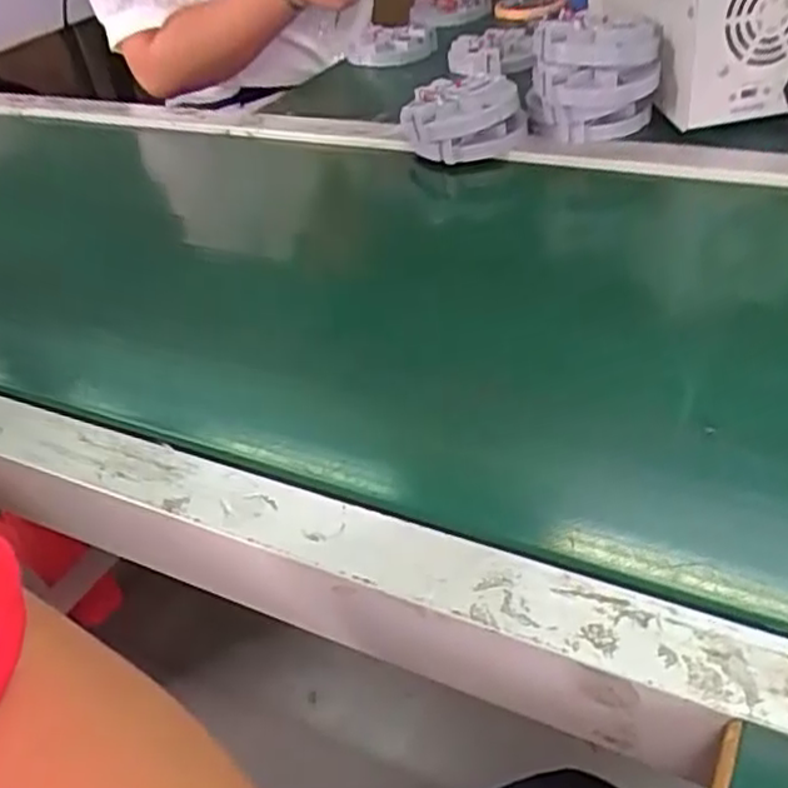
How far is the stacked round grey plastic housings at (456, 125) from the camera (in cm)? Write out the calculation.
Edges: (400, 119), (527, 119)
Physical span ≈ 11.2 cm
Apparent span = 527 − 400 = 127 px
Focal length ≈ 790 px
Distance from the camera = focal length × physical span / apparent span = 790 × 11.2 / 127 = 69.7 cm
